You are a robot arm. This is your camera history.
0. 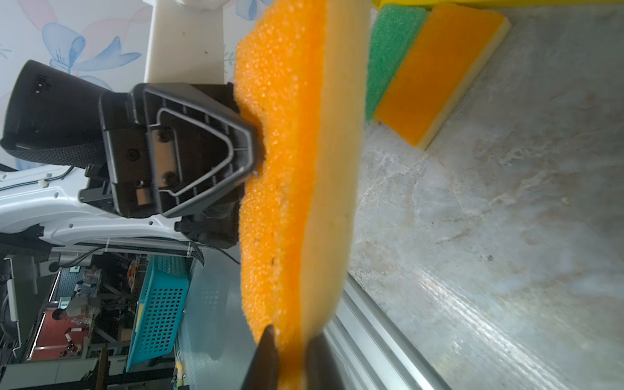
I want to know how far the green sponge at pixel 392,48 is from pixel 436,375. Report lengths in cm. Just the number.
29.1
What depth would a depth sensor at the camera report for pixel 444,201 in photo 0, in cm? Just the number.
26.2
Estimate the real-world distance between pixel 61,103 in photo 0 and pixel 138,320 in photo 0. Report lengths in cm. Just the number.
74.0
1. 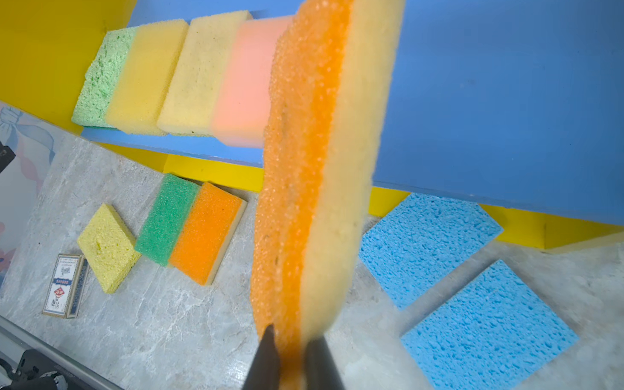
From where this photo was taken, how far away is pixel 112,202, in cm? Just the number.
47.7
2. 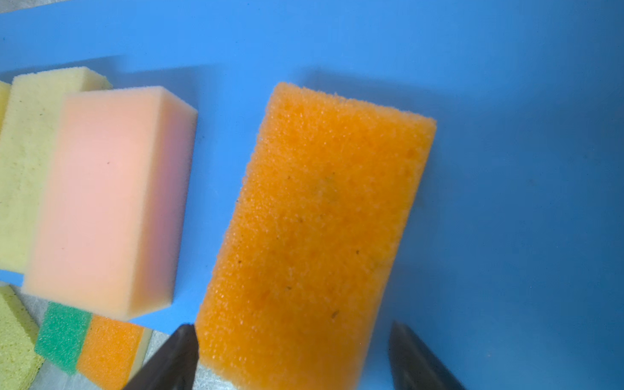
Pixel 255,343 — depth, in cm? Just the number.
10.5
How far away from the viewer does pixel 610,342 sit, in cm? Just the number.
10.5
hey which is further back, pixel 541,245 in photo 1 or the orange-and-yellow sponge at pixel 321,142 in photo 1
pixel 541,245 in photo 1
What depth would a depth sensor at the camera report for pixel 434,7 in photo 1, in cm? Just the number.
22.2
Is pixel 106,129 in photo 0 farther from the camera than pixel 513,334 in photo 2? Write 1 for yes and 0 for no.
1
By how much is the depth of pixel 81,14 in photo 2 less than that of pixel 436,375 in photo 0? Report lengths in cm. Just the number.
5.3
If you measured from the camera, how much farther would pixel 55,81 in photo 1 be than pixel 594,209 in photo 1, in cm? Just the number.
12.4
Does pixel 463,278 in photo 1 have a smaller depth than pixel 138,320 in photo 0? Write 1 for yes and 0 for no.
1
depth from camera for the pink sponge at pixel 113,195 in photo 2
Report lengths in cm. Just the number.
12.8
